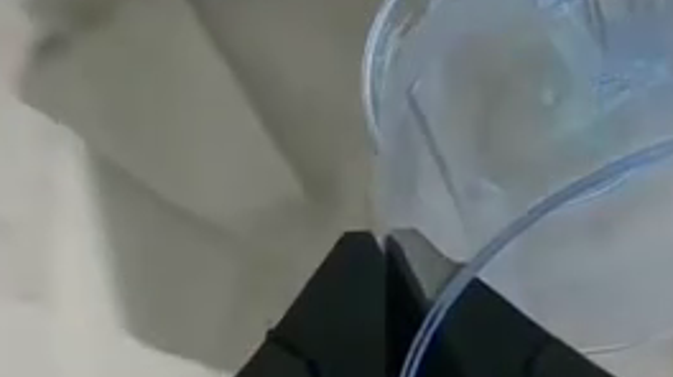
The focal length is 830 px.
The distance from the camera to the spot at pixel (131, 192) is 14.9 in.
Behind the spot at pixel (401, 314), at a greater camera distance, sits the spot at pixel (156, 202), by 11.3 in.
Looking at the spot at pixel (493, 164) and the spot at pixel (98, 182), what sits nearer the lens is the spot at pixel (493, 164).
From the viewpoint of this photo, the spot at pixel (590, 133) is 6.0 in away.
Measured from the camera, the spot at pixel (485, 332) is 3.0 in away.
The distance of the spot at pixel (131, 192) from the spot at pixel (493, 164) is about 10.2 in.
